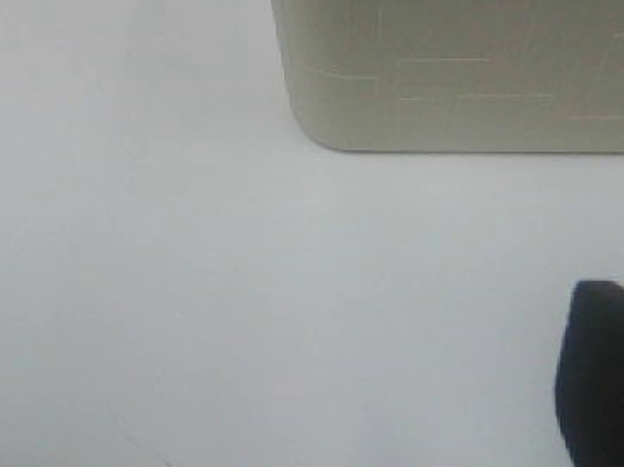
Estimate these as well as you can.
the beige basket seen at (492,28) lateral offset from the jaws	8 centimetres to the right
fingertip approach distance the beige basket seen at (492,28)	16 centimetres
